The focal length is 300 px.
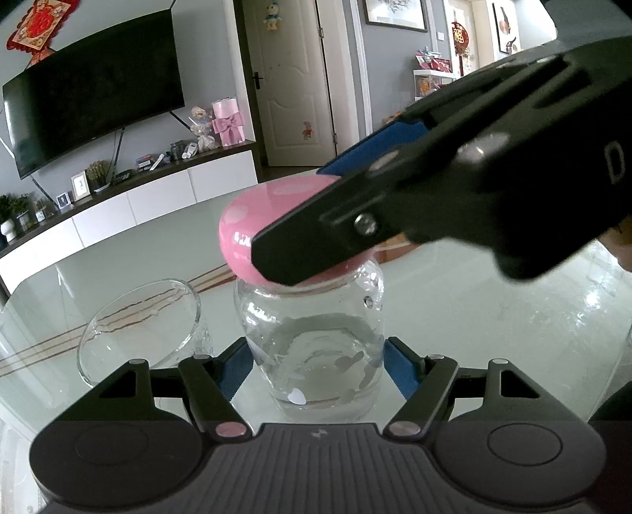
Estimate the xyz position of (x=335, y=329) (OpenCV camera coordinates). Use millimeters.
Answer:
(7, 21, 119)

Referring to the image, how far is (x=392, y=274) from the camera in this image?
0.286 metres

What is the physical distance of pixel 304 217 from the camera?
84mm

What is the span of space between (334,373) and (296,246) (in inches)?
2.57

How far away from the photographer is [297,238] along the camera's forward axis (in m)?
0.089

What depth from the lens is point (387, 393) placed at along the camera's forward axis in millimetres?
182

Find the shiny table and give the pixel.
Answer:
(474,308)

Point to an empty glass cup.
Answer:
(146, 324)

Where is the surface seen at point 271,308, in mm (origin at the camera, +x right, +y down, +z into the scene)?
(-19, 12, 114)

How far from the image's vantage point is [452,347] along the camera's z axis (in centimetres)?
19.8

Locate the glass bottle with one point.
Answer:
[316,347]

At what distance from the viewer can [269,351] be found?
0.407 feet

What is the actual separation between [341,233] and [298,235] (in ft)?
0.044

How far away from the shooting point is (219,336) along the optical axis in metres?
0.242

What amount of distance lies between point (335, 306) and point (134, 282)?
1.083 feet

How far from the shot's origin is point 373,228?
7.8 cm

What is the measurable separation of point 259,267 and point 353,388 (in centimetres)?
7.6
